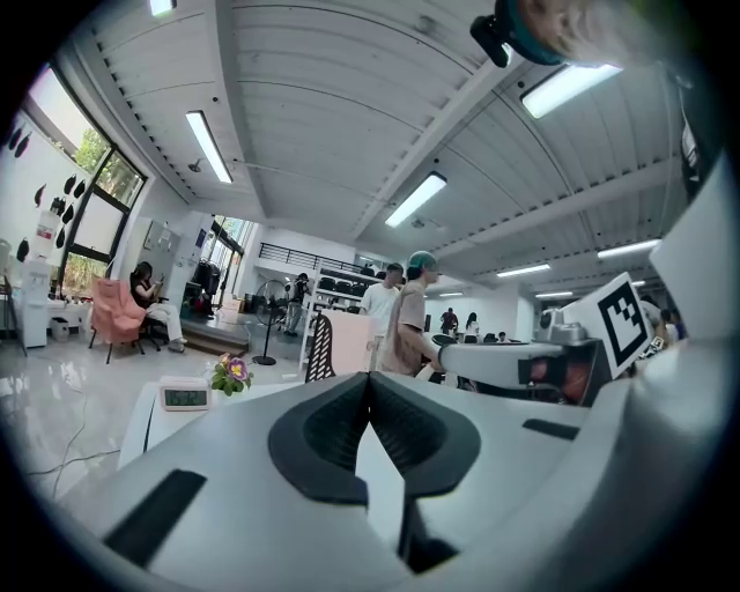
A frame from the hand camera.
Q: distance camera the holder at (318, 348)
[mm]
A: 605 mm, roughly.
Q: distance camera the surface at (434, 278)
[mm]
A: 1164 mm, roughly.
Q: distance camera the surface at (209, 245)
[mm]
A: 4122 mm, roughly.
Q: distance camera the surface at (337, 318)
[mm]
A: 584 mm, roughly.
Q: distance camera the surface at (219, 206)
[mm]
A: 2831 mm, roughly.
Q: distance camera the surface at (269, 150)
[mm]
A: 1695 mm, roughly.
